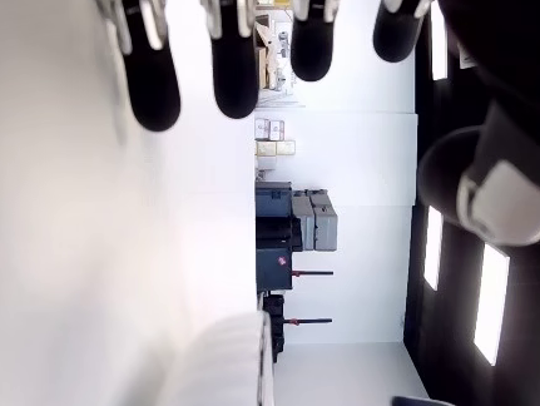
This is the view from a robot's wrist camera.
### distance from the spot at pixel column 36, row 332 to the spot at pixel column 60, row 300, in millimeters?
13 millimeters.

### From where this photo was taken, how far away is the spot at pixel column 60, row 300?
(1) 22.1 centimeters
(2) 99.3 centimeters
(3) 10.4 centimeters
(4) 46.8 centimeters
(3)

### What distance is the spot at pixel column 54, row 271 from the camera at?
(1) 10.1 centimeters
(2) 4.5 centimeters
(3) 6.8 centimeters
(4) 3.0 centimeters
(1)

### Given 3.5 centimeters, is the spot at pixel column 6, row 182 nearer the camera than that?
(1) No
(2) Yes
(1)

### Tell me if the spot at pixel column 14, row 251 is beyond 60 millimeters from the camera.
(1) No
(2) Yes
(2)

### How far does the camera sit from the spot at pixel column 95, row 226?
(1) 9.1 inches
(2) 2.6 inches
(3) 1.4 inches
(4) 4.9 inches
(4)

